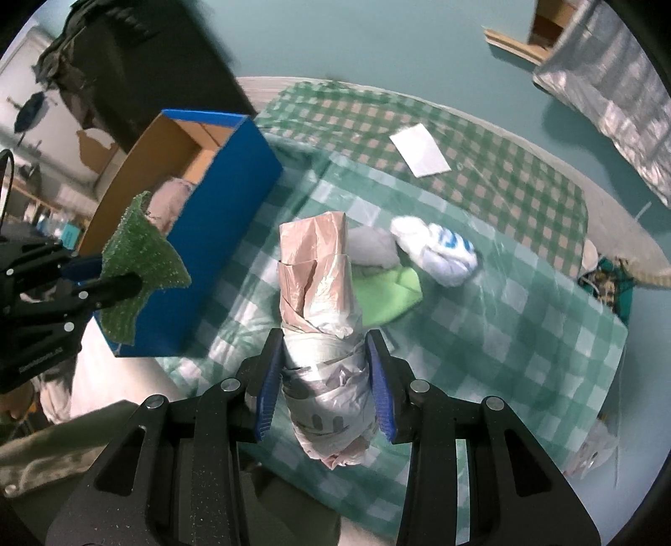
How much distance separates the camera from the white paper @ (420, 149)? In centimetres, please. 65.6 cm.
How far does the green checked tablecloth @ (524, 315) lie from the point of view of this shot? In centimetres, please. 22.9 cm.
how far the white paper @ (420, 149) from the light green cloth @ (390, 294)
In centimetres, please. 58.9 cm.
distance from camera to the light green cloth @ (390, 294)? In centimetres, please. 25.4 cm.
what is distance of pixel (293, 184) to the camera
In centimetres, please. 33.3 cm.
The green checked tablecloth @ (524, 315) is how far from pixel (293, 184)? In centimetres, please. 33.6 cm.
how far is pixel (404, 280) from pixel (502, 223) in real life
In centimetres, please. 51.5 cm.
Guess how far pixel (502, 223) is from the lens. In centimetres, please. 57.1 cm.
